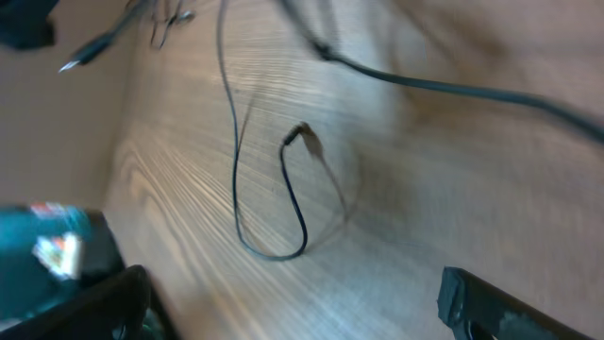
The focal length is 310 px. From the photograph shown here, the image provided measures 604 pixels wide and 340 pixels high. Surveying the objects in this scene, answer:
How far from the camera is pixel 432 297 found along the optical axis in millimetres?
184

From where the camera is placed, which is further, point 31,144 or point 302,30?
point 31,144

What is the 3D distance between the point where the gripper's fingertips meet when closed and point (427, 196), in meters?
0.128

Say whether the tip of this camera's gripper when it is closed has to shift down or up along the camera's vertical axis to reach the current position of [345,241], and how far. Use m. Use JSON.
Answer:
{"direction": "down", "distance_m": 0.021}

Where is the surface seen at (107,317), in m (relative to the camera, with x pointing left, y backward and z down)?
(0.047, -0.074, 0.036)

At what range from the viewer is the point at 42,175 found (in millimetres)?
746

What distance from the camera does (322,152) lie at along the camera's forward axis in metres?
0.262

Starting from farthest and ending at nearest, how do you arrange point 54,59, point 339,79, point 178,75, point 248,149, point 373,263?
point 54,59
point 178,75
point 248,149
point 339,79
point 373,263

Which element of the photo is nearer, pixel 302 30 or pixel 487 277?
pixel 487 277

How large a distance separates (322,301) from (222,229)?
172 mm

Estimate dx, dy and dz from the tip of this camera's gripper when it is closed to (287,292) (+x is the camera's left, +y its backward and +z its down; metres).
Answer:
(0.010, -0.182, 0.077)

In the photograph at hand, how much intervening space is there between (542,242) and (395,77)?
13.2cm

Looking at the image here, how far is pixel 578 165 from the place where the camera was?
0.142 metres

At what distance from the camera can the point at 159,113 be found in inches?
23.01

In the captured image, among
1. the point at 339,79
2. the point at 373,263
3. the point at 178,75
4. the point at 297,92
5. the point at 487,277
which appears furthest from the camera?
the point at 178,75

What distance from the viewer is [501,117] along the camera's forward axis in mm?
167

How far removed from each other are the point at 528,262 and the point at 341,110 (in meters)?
0.159

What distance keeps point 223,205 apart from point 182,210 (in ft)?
0.396

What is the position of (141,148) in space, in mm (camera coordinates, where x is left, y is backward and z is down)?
(334, -645, -43)

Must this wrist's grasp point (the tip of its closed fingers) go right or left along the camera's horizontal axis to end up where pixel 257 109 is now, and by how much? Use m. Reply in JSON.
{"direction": "left", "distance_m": 0.046}

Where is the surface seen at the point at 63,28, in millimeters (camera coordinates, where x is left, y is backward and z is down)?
(539, -694, -321)

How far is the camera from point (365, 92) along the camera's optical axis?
23.5 centimetres

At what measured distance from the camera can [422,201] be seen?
19.5cm

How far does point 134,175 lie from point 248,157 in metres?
0.439

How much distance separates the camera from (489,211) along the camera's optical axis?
0.546ft

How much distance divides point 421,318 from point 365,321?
0.043 m

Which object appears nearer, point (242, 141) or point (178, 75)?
point (242, 141)
